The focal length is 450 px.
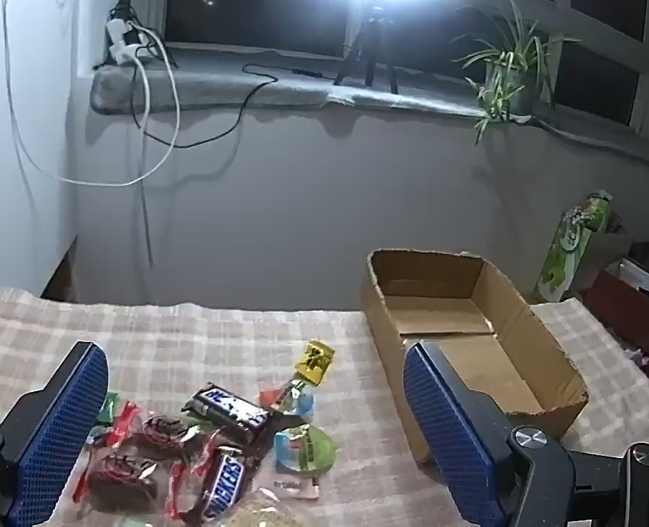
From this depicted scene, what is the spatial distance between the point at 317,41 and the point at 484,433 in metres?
1.54

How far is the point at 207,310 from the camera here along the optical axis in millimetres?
464

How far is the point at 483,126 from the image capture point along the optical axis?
0.76m

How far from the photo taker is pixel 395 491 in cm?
30.9

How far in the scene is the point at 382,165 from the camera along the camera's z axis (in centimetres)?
83.8

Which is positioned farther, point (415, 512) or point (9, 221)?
point (9, 221)

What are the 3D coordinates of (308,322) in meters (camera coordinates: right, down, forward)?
(-0.016, 0.064, 0.480)

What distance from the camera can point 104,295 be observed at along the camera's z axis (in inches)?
33.85

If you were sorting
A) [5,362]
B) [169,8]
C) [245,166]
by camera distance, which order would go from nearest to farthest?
[5,362]
[245,166]
[169,8]

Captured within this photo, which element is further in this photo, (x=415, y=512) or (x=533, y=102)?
(x=533, y=102)

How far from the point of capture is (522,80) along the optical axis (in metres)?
0.77

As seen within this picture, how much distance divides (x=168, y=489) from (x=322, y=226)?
2.157 feet

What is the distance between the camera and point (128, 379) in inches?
13.93

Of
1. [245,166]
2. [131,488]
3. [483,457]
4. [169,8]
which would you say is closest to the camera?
[483,457]

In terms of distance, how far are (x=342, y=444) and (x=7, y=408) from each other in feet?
0.91

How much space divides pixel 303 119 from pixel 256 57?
2.219ft

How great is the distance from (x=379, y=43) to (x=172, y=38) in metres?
0.86

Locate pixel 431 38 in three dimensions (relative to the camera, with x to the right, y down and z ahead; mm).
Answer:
(412, -794, 1439)

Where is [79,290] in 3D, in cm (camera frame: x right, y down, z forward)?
(-51.4, 6.6, 84.4)

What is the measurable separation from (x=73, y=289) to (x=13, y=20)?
592 millimetres

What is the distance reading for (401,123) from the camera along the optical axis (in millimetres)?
804

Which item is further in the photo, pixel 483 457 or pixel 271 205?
pixel 271 205

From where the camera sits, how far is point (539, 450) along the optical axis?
0.253 feet
